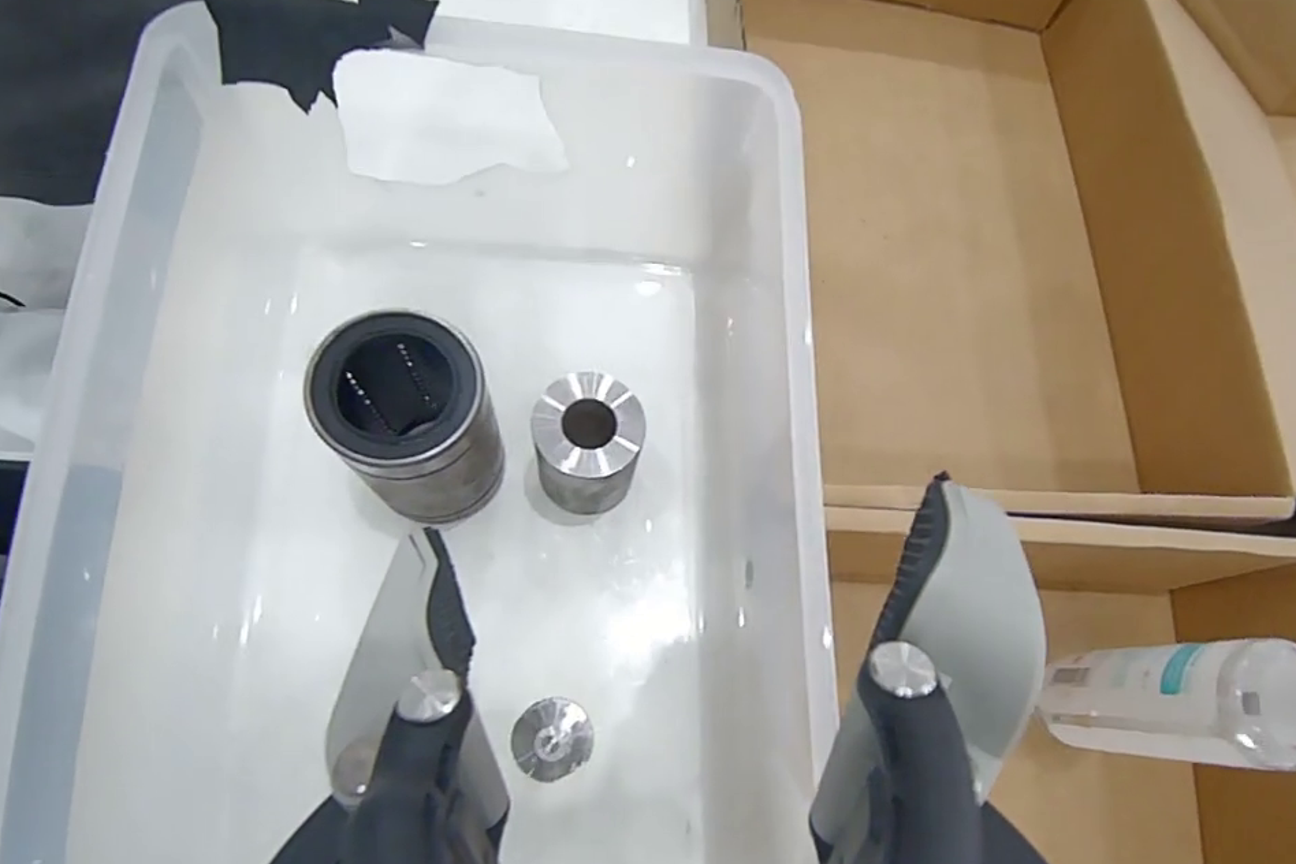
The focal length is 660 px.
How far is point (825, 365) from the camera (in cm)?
29.6
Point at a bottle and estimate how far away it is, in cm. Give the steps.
Pixel: (1237, 700)
Edges: (1256, 639), (1256, 767)
Size in the image = 767 - 639 = 128 px
Physical size: about 3.8 cm
Distance = focal length * physical size / size in the image = 660 * 3.8 / 128 = 19.6 cm
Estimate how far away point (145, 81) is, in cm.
17.5
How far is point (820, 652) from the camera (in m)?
0.17
